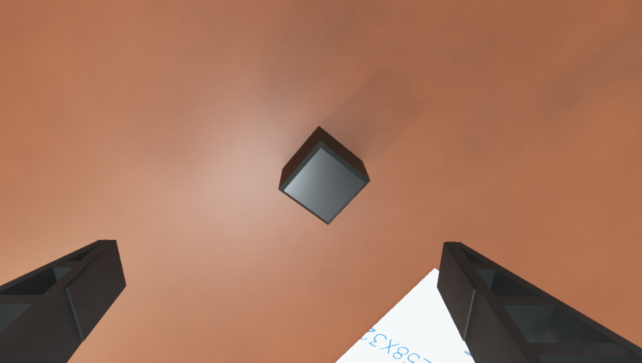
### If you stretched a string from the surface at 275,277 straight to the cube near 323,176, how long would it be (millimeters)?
71 millimeters

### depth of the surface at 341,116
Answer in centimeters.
14 centimeters, roughly.

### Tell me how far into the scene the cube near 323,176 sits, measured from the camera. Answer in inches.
That's 5 inches.

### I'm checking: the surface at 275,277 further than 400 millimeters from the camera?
no

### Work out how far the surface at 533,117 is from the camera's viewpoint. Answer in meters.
It's roughly 0.14 meters from the lens.

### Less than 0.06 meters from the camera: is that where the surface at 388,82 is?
no

